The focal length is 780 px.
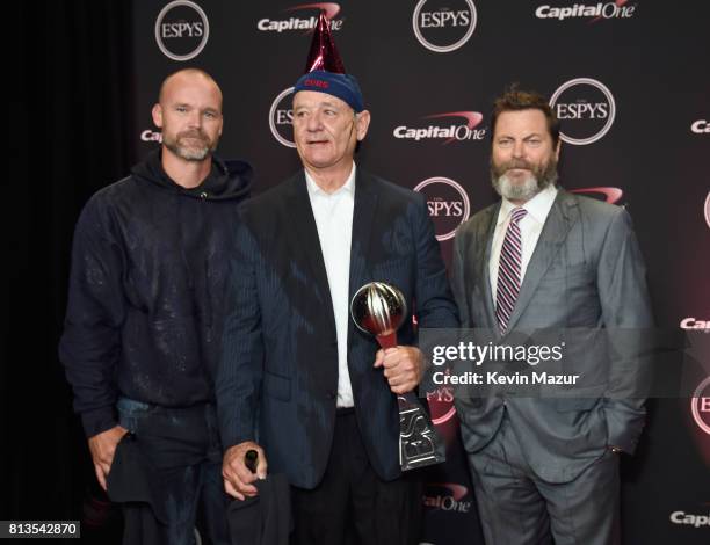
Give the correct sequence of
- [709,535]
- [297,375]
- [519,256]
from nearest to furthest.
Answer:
[297,375]
[519,256]
[709,535]

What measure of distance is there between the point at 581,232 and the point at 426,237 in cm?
56

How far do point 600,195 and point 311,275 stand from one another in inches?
71.4

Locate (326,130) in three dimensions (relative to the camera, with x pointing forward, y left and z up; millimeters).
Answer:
(2361, 86, 428)

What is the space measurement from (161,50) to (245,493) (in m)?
2.68

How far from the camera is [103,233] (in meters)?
2.68

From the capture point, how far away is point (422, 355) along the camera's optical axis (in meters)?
2.27

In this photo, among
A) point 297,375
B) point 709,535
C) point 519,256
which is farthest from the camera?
point 709,535

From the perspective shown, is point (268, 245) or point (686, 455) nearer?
point (268, 245)

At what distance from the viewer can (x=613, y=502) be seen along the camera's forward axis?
8.63 ft

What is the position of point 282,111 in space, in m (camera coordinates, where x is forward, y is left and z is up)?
(3.91, 0.36, 0.80)

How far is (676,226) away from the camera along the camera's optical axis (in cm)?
348

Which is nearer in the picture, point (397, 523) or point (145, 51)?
point (397, 523)

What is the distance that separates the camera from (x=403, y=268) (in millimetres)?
2322

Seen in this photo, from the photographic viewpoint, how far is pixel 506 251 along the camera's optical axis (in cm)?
268

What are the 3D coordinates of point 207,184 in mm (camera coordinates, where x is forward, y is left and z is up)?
(2793, 527, 312)

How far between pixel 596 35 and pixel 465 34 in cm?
59

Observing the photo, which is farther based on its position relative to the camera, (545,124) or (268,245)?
(545,124)

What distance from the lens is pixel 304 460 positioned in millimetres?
2242

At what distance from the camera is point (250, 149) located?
156 inches

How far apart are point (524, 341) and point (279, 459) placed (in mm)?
884

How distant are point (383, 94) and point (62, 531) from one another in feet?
8.31

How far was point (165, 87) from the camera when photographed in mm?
2855
